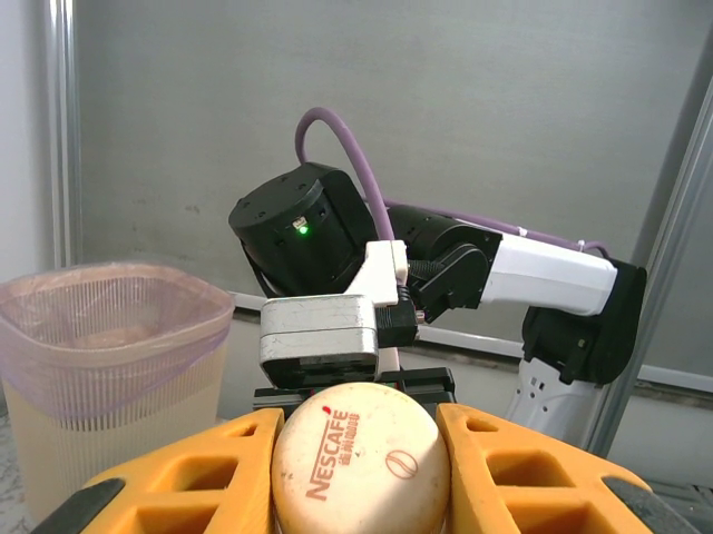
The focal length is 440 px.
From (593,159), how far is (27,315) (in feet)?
2.862

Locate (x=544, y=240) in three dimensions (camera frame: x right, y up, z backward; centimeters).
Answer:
(18.0, 2.5, -40.8)

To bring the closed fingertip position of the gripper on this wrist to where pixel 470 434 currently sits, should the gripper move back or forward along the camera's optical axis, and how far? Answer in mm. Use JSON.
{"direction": "back", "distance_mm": 17}

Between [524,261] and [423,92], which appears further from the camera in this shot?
[423,92]

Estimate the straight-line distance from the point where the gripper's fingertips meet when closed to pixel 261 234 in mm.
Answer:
151

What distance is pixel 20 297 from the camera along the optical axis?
0.551 meters

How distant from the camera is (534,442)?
0.073m

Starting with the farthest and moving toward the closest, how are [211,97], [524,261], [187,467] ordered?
[211,97]
[524,261]
[187,467]

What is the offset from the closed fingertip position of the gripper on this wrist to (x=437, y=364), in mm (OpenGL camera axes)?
(168, -158, -776)

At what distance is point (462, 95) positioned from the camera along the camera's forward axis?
725 millimetres

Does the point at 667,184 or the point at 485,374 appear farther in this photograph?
the point at 485,374

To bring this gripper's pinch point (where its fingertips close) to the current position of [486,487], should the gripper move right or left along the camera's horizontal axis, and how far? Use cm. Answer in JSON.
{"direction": "right", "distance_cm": 1.7}

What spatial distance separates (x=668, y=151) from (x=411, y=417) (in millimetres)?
832

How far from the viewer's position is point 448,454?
0.080 metres

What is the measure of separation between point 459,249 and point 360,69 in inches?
22.10

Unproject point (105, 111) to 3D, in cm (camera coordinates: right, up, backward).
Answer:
(-45.5, 28.7, -80.2)

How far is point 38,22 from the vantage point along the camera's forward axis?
2.380 ft

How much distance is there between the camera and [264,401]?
20.8 centimetres

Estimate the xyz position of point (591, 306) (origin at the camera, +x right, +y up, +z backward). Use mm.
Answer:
(218, -36, -397)

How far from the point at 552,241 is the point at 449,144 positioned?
38.4 centimetres

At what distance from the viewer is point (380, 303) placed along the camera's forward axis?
0.160 meters

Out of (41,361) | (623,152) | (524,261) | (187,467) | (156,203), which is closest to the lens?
(187,467)

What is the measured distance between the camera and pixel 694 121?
69.0 cm

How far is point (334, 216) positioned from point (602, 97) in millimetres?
660

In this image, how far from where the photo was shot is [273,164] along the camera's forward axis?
2.603ft

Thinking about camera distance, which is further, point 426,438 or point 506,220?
point 506,220

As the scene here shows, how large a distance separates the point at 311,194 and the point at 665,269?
70.8 cm
